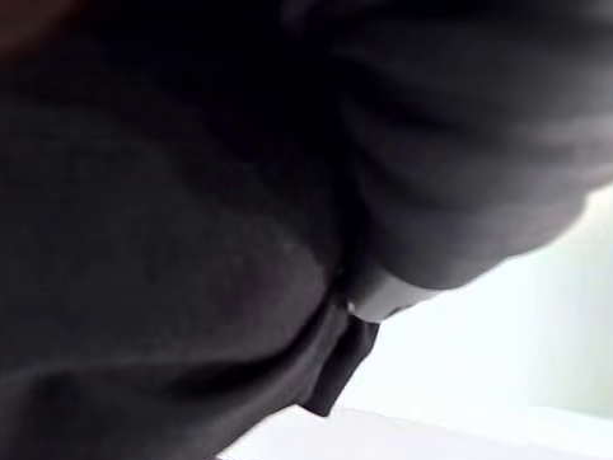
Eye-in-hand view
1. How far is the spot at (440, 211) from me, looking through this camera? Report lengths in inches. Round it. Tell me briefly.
The spot at (440, 211) sits about 3 inches away.
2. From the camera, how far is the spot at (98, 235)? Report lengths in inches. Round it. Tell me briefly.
Looks like 2 inches.
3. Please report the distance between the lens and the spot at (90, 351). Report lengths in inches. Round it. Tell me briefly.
2 inches or so.
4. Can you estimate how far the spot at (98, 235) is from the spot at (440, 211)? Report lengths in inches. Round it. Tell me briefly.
Just about 2 inches.
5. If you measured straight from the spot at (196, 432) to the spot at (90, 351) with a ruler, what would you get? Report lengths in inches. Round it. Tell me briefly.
About 1 inch apart.
